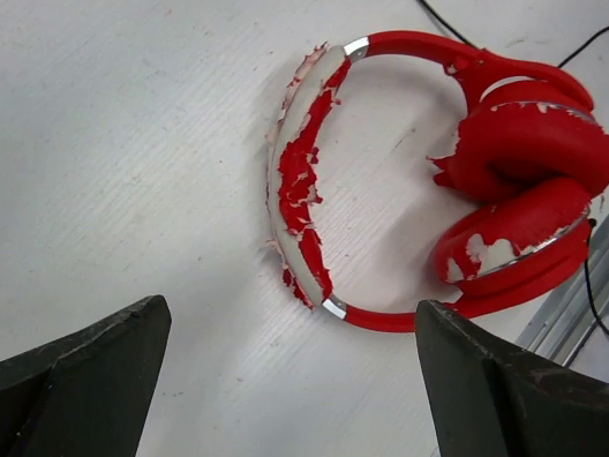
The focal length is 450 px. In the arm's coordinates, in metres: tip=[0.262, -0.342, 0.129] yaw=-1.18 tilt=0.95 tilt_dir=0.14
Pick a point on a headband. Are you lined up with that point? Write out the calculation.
Headband: at (291, 184)
Going straight down, the gripper lands at: (235, 293)
Gap right in the image ~ 0.023 m
Gap up in the image ~ 0.056 m
Image right, in the arm's axes = (cos(yaw), sin(yaw)) = (cos(-1.18), sin(-1.18)) = (0.381, -0.925)
Image up, in the arm's axes = (-sin(yaw), cos(yaw)) = (0.925, 0.381)
Move = gap right * image right + gap up * image up = 0.023 * (0.381, -0.925) + 0.056 * (0.925, 0.381) = (0.061, 0.000) m
Goal = tip + move = (0.262, -0.342) + (0.061, 0.000) = (0.323, -0.342) m
Length of the move = sqrt(0.061**2 + 0.000**2) = 0.061 m
Lined up (within 0.02 m)? 0.061 >= 0.02, so no
